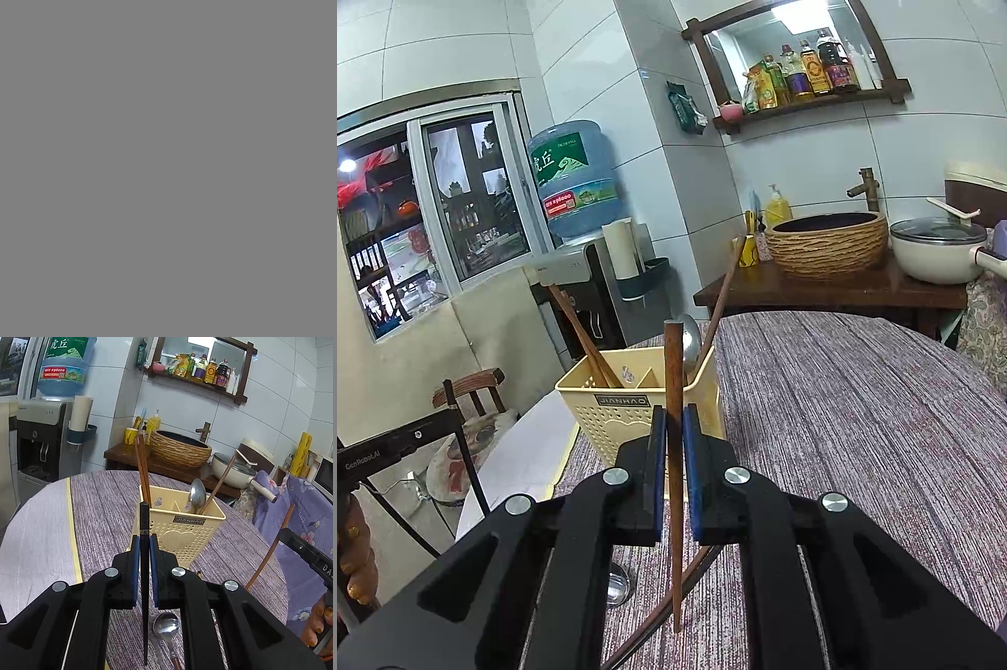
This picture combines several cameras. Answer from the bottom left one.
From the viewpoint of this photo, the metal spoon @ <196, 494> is 30 cm away.
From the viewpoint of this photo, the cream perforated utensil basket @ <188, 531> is 26 cm away.
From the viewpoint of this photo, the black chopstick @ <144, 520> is 12 cm away.
